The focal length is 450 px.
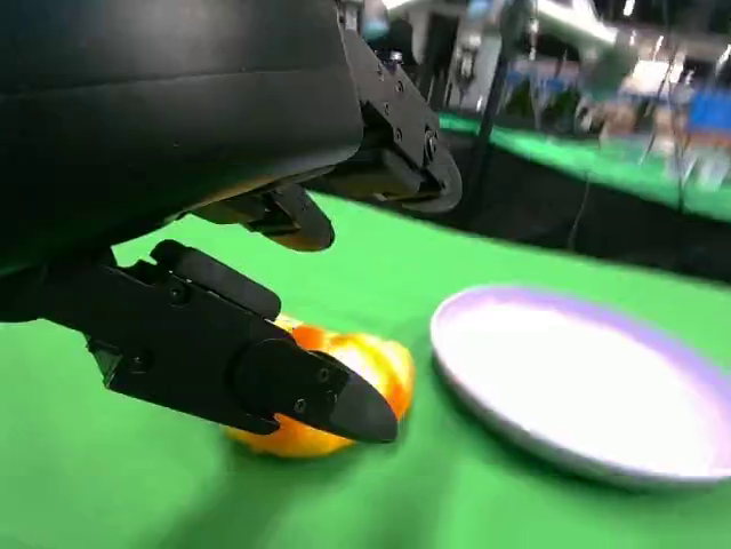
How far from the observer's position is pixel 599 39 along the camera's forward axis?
55.25 inches

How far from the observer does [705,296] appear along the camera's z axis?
20.54 inches

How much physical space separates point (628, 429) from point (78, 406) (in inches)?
11.46

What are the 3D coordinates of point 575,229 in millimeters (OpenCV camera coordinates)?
(439, -102, 968)

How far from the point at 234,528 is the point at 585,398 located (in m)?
0.22

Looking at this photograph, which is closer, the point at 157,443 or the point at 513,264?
the point at 157,443

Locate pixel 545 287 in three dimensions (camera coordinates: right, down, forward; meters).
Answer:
(0.180, 0.012, 0.467)

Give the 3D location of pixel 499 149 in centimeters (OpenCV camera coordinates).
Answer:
(27.7, -27.6, 97.2)

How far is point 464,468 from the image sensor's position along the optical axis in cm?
21.2

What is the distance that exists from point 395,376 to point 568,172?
0.87 metres

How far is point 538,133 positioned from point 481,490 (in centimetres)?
114.5

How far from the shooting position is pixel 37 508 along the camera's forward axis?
0.16m

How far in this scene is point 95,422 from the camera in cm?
20.4

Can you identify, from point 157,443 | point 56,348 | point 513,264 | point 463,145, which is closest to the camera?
point 157,443

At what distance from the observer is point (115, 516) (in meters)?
0.16

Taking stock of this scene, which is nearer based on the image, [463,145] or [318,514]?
[318,514]

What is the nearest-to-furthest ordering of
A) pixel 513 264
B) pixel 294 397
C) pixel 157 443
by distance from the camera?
pixel 294 397
pixel 157 443
pixel 513 264

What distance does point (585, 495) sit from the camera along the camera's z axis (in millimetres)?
207

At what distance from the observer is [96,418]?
206 mm

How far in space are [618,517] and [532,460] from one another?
0.138ft

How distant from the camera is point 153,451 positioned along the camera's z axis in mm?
194

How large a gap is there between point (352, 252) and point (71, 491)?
34.1 cm

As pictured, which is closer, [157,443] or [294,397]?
[294,397]
